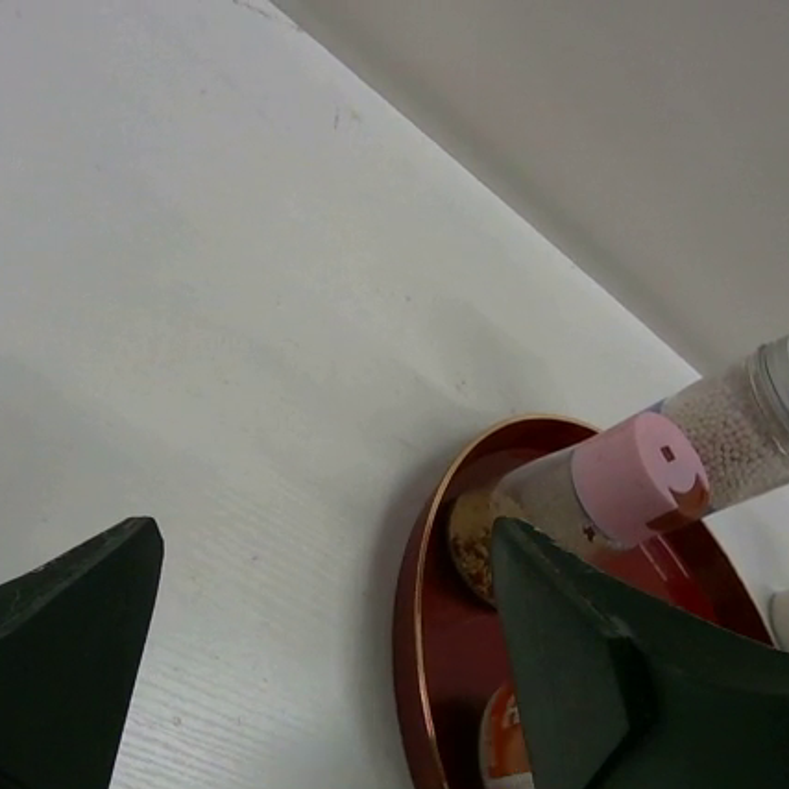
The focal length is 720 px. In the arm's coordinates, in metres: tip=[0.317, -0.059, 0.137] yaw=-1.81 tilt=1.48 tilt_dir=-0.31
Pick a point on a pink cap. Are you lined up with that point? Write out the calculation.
Pink cap: pixel (640, 479)
Where the gripper would land if lowered vertically: (101, 676)
Error right in the image ≈ 0.155 m
Error up in the image ≈ 0.074 m
Image right, in the arm's axes = (cos(yaw), sin(yaw)) = (cos(-1.81), sin(-1.81)) = (-0.237, -0.972)
Image up, in the arm's axes = (-sin(yaw), cos(yaw)) = (0.972, -0.237)
Move = error right × image right + error up × image up = 0.155 × (-0.237, -0.972) + 0.074 × (0.972, -0.237) = (0.035, -0.168) m
Target = tip + move = (0.317, -0.059) + (0.035, -0.168) = (0.352, -0.227) m
Distance to move = √(0.035² + (-0.168)²) = 0.172 m
Lined up (within 0.02 m)? 0.172 ≥ 0.02, so no
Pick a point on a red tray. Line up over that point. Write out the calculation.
Red tray: pixel (451, 651)
Where the gripper would land if lowered vertically: (101, 676)
Error right in the image ≈ 0.152 m
Error up in the image ≈ 0.035 m
Image right, in the arm's axes = (cos(yaw), sin(yaw)) = (cos(-1.81), sin(-1.81)) = (-0.237, -0.972)
Image up, in the arm's axes = (-sin(yaw), cos(yaw)) = (0.972, -0.237)
Move = error right × image right + error up × image up = 0.152 × (-0.237, -0.972) + 0.035 × (0.972, -0.237) = (-0.002, -0.156) m
Target = tip + move = (0.317, -0.059) + (-0.002, -0.156) = (0.315, -0.215) m
Distance to move = √((-0.002)² + (-0.156)²) = 0.156 m
Lined up to begin with (within 0.02 m)? 0.156 ≥ 0.02, so no
